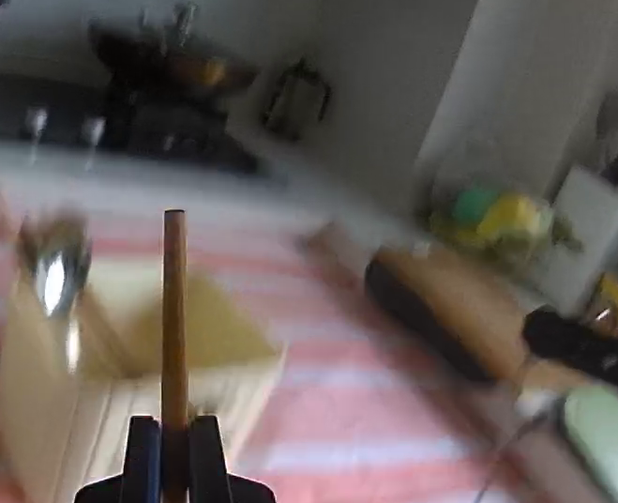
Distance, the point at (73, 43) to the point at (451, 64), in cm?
76.6 cm
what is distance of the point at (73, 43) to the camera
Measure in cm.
109.8 cm
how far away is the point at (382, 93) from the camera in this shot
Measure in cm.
117.8 cm
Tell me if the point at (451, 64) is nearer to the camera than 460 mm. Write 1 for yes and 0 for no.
0
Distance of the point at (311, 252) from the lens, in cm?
90.3 cm
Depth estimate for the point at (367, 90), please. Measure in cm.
121.2 cm
